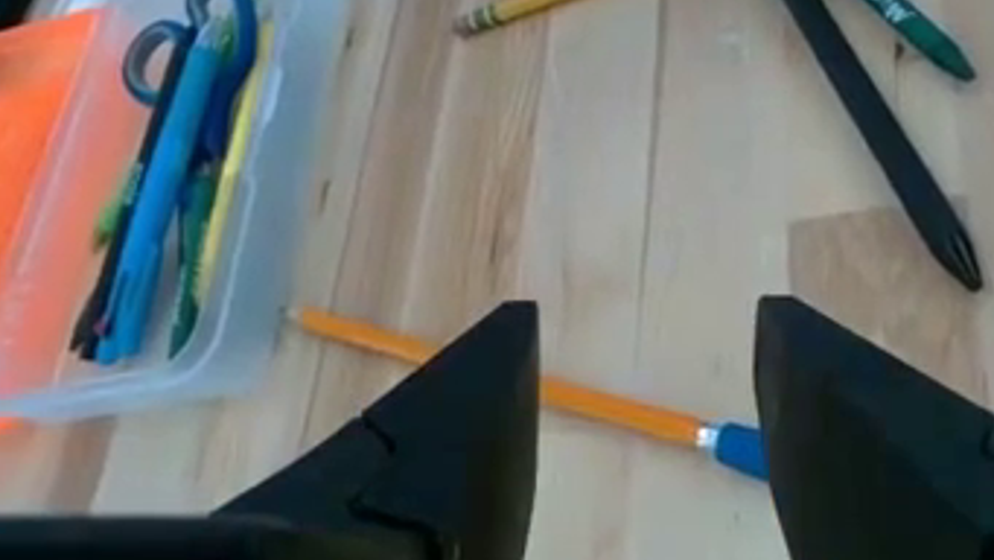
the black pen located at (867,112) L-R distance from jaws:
Right by 3 inches.
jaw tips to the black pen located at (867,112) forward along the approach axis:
6 inches.
